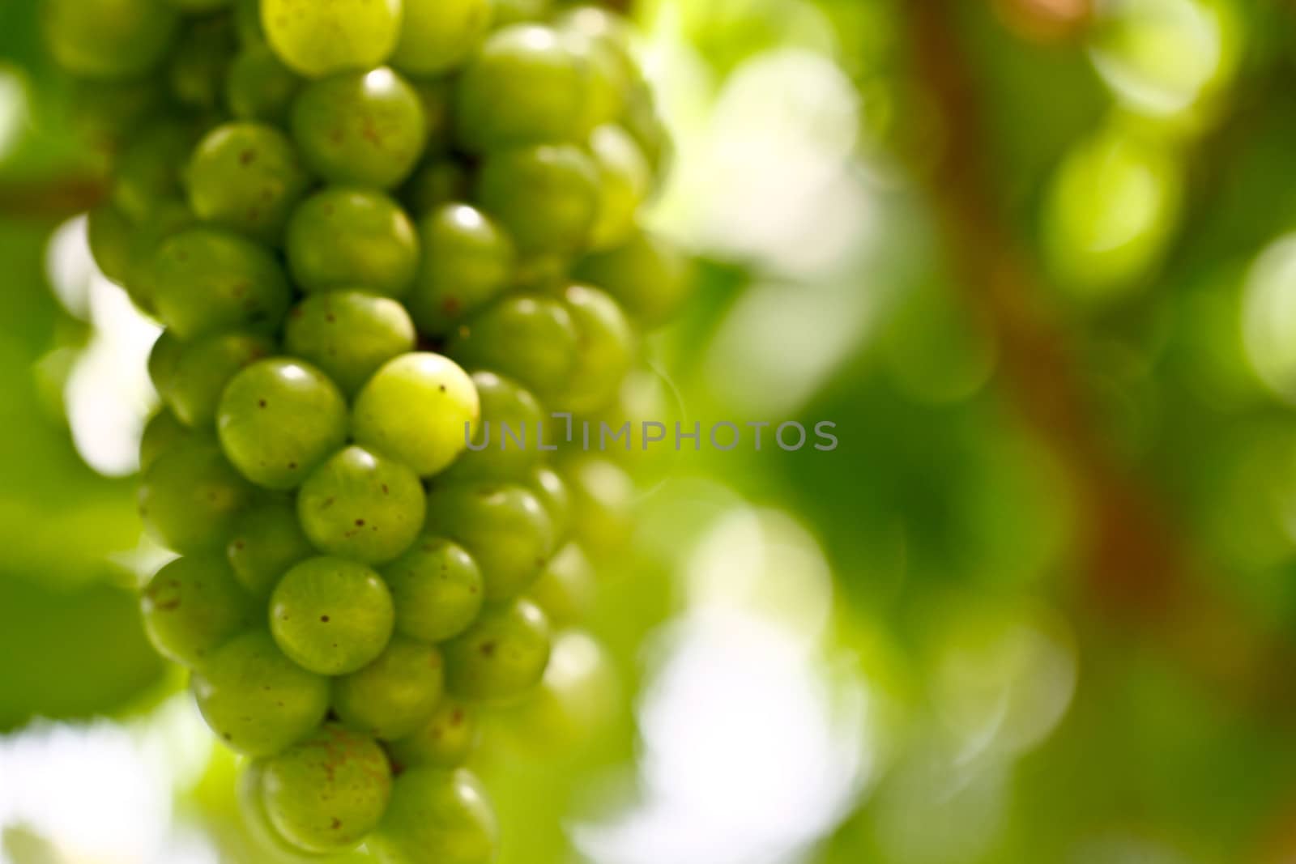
Query: At what distance from the camera does the green grape at pixel (217, 284) appear? Tell me briefly.
Result: Close to 0.21 m.
Query: How far away does the unripe grape at pixel (258, 695) sit from the point where this was shot? Tell me briefly.
Result: The camera is 0.20 m from the unripe grape at pixel (258, 695).
